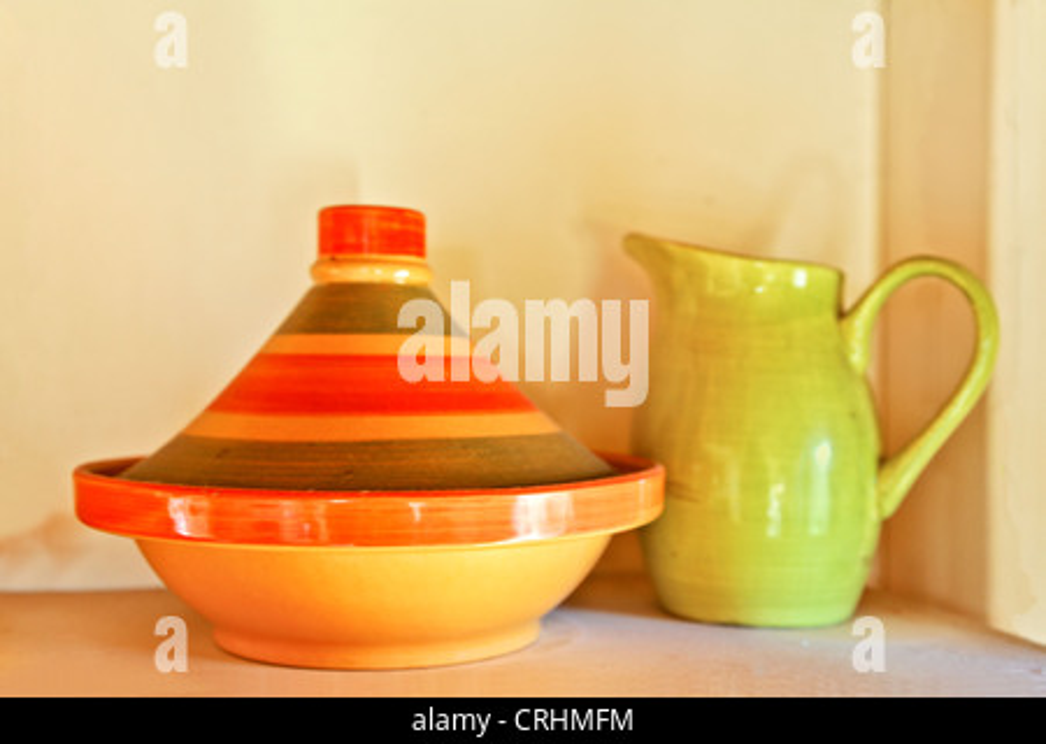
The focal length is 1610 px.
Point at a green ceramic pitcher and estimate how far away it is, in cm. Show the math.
Location: (775, 431)
Edge pixels: (756, 621), (793, 263)
Size in the image = sqrt((793 - 756)^2 + (621 - 263)^2) = 360 px
True size ≈ 17.5 cm
Depth = focal length * true size / size in the image = 1610 * 17.5 / 360 = 78.3 cm
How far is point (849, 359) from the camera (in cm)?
79.4
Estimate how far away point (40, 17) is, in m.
0.866
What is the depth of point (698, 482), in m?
0.782
